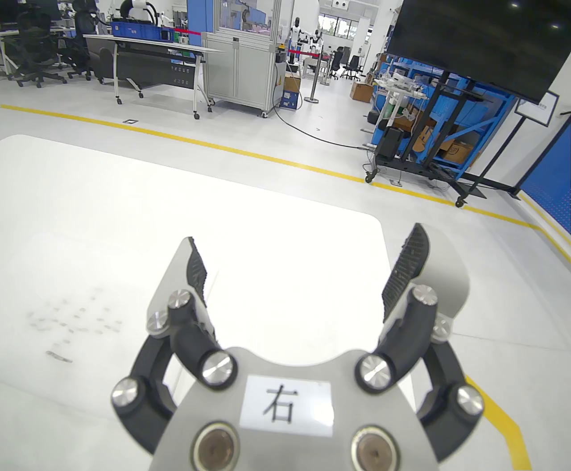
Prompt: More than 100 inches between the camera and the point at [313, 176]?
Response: no

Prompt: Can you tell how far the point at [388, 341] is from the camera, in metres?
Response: Its depth is about 0.067 metres.

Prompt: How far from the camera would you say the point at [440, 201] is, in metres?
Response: Its depth is about 2.103 metres.

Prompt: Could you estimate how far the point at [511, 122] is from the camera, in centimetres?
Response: The point at [511, 122] sits about 211.6 centimetres away.

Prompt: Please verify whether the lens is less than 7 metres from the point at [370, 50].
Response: yes

